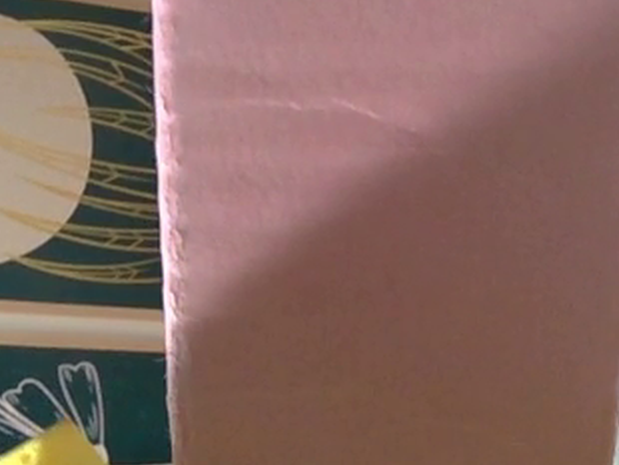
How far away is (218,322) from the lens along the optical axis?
0.227 feet

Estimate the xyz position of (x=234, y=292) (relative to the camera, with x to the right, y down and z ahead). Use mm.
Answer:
(-6, 5, 69)

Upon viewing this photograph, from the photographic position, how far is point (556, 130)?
6.6cm

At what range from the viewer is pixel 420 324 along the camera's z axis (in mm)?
69

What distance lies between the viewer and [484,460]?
0.238ft

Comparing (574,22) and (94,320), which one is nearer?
(574,22)

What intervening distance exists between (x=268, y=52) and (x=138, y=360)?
30.84 inches

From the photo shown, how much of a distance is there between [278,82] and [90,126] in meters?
0.80

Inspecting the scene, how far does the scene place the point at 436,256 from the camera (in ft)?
0.22

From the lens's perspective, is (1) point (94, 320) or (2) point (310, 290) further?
(1) point (94, 320)

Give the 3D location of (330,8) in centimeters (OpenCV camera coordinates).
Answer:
(0.2, -1.8, 6.3)

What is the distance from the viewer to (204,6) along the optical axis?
63 millimetres

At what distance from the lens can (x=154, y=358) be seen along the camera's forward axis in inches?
32.21

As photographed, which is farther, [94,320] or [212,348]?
[94,320]

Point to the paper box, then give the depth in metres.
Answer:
(402,302), 0.069 metres

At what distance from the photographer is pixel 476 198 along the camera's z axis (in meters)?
0.07

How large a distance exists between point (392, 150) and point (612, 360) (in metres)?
0.03

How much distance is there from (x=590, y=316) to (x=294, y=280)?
2.7cm
